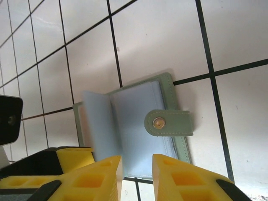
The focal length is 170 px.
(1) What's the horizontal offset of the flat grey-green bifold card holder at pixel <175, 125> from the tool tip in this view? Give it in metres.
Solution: 0.034 m right, approximately.
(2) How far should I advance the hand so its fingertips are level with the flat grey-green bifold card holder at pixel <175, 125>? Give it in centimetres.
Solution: 5.0 cm along the approach axis.
